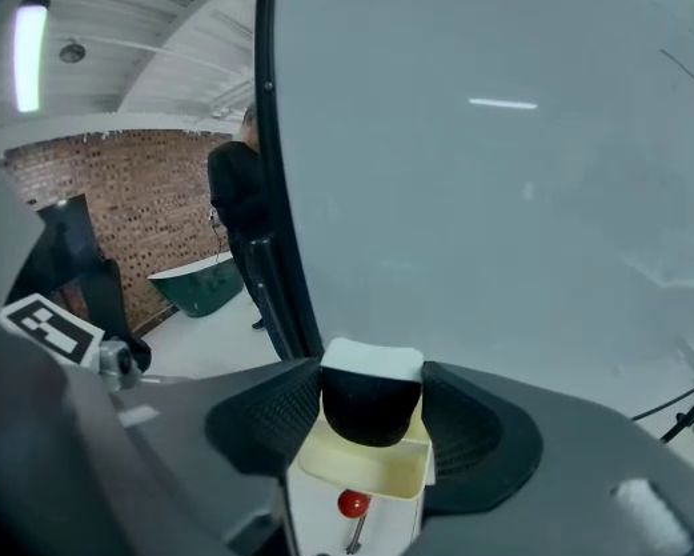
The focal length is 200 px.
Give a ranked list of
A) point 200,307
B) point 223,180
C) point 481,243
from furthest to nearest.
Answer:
point 200,307 → point 223,180 → point 481,243

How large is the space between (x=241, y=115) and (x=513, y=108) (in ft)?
12.384

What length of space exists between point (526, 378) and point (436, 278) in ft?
0.476

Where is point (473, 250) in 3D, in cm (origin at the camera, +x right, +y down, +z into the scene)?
(7.9, -1.7, 11.0)

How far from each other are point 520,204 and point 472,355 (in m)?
0.126

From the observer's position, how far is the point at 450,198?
101 millimetres

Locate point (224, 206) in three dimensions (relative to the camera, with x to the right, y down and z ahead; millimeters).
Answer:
(-515, -289, 752)

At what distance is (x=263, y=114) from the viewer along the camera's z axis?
0.109m

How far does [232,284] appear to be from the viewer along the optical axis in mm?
2437

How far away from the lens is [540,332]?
11.5 cm

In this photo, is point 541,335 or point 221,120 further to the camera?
point 221,120

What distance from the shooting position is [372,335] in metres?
0.172

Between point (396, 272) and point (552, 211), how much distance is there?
4.27 inches

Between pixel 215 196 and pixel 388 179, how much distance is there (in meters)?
0.891

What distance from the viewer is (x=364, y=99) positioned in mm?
90

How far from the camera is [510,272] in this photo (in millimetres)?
106

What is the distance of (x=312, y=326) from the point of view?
0.609 ft

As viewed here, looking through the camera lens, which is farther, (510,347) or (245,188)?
(245,188)

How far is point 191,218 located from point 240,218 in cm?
264.7

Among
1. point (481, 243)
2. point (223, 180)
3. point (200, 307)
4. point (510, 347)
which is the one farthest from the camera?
point (200, 307)

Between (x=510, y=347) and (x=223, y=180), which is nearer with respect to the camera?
(x=510, y=347)

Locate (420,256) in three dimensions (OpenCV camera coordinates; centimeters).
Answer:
(4.8, -1.4, 12.5)

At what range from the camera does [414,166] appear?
0.100 m
